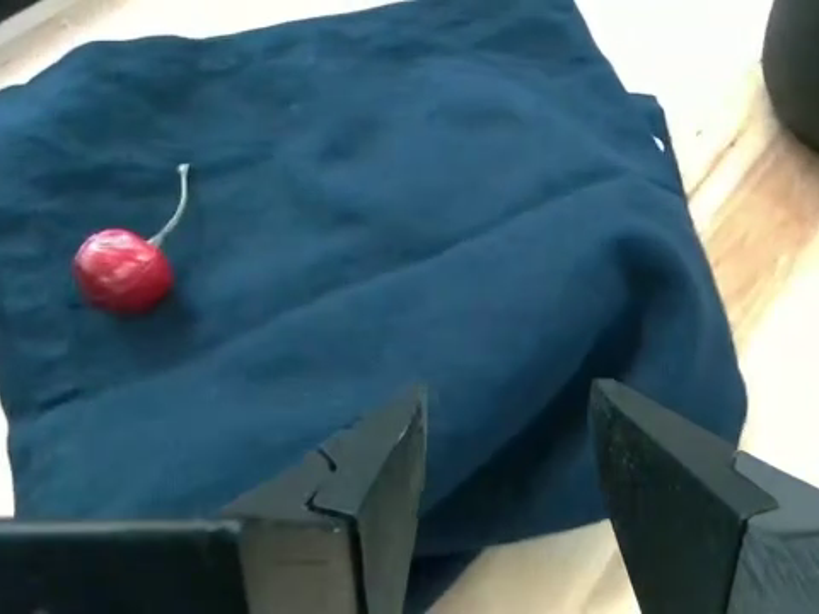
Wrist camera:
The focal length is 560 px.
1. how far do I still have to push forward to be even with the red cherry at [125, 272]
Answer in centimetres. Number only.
5
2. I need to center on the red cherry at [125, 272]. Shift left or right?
left
